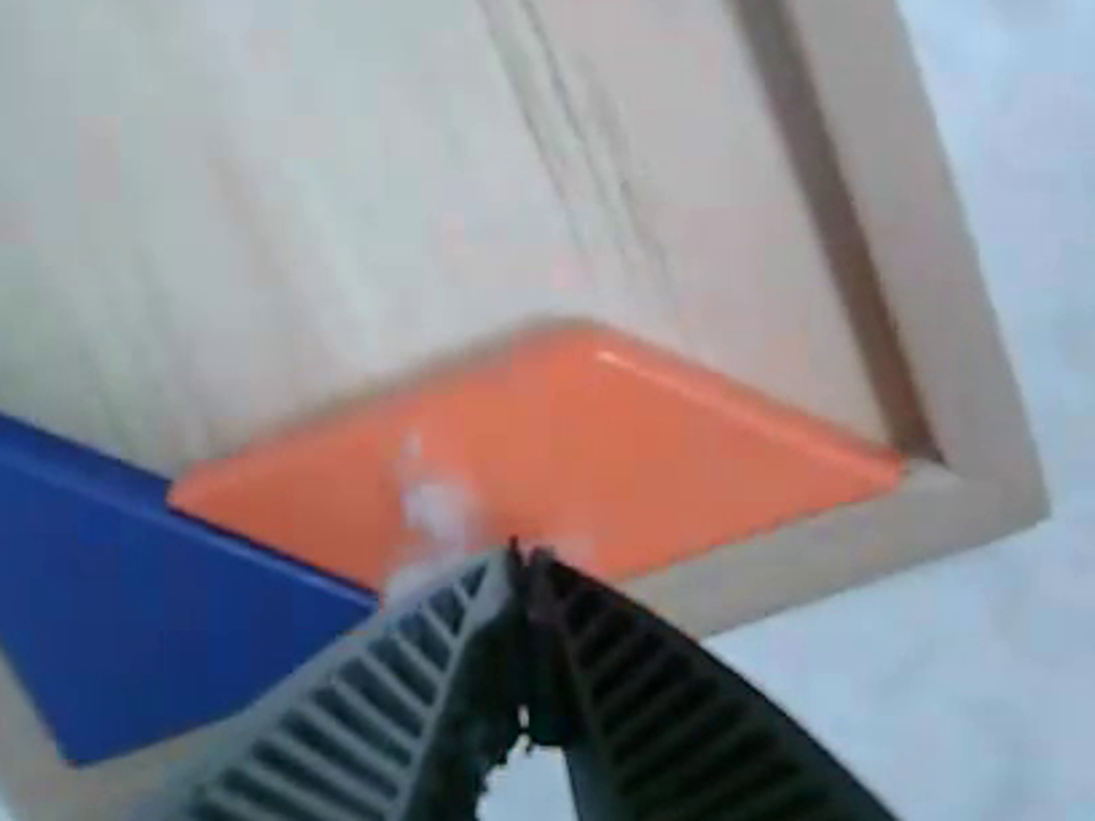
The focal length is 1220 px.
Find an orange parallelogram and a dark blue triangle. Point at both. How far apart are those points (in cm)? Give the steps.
Orange parallelogram: at (538, 444), depth ≈ 11.5 cm
Dark blue triangle: at (71, 562), depth ≈ 11.7 cm
Gap across the image ≈ 4.6 cm
Depth gap = 11.7 - 11.5 = 0.2 cm
Straight-line distance = √(gap across the image² + depth gap²) = √(4.6² + 0.2²) = 4.6 cm
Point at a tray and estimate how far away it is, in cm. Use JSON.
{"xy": [862, 130], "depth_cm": 10.6}
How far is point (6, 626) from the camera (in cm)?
12.0
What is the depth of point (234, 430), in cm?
12.0
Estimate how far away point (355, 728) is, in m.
0.102
